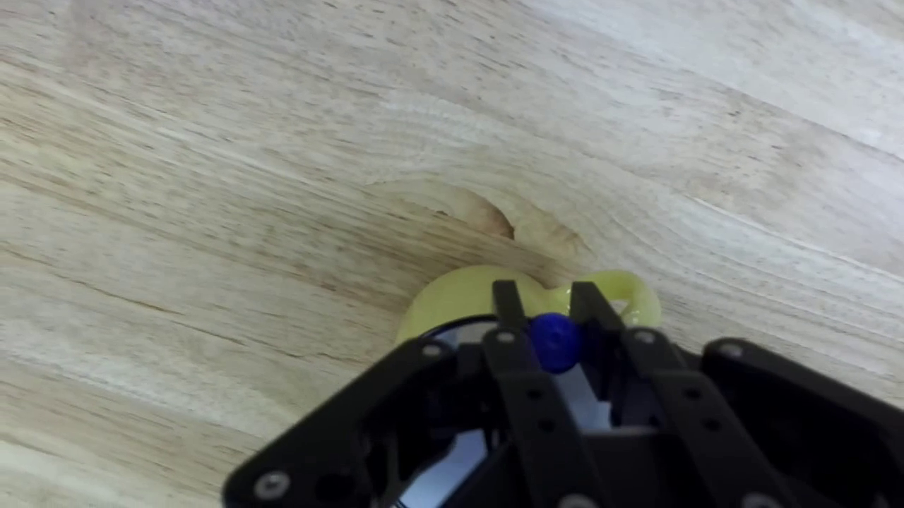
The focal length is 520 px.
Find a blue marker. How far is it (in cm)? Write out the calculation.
Location: (556, 343)
Edges: (547, 313), (569, 369)
Span in pixels = sqrt((569 - 547)^2 + (369 - 313)^2) = 60 px
Actual span: about 1.7 cm
Distance from the camera = focal length * actual span / span in pixels = 520 * 1.7 / 60 = 14.7 cm
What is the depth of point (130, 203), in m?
0.252
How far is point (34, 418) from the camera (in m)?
0.283
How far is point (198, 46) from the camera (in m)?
0.234
